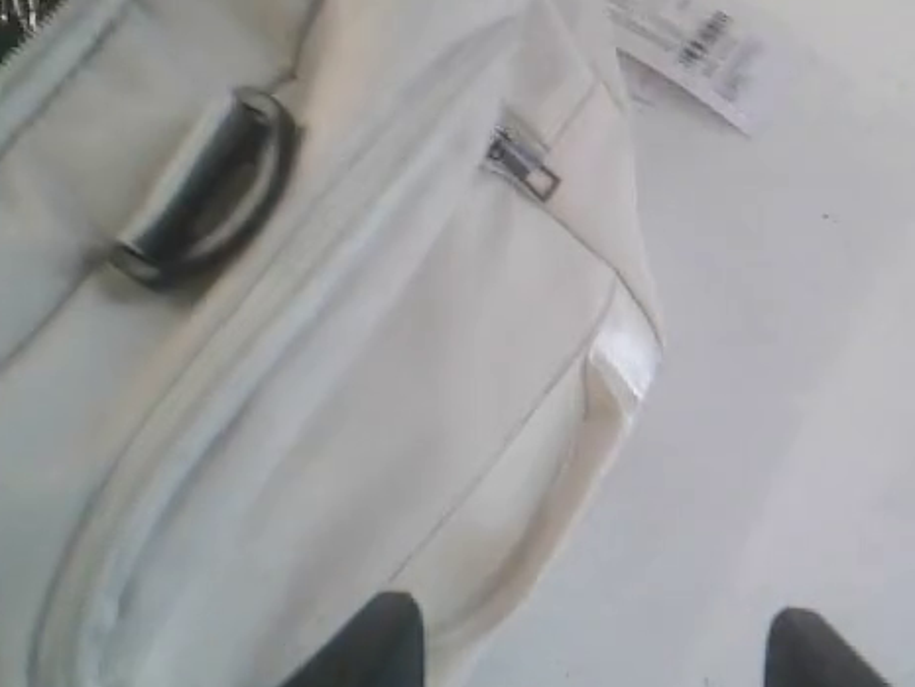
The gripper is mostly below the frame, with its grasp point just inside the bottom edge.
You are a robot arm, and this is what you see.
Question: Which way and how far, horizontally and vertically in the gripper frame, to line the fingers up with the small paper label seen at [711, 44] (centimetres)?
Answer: The sideways and vertical offset from the gripper's axis to the small paper label seen at [711, 44] is 5 centimetres to the right and 7 centimetres up.

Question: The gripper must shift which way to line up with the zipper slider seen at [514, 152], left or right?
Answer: Relative to my fingers, the zipper slider seen at [514, 152] is on my left.

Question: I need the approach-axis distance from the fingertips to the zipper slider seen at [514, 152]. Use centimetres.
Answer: The remaining forward travel before the fingers are even with the zipper slider seen at [514, 152] is 25 centimetres.

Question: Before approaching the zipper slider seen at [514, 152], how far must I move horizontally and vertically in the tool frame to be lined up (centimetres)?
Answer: The alignment correction needed for the zipper slider seen at [514, 152] in the gripper's frame is 3 centimetres to the left and 4 centimetres up.

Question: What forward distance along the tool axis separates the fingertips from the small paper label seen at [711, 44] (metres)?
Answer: Measured along the approach axis, the fingertips are short of the small paper label seen at [711, 44] by 0.34 metres.

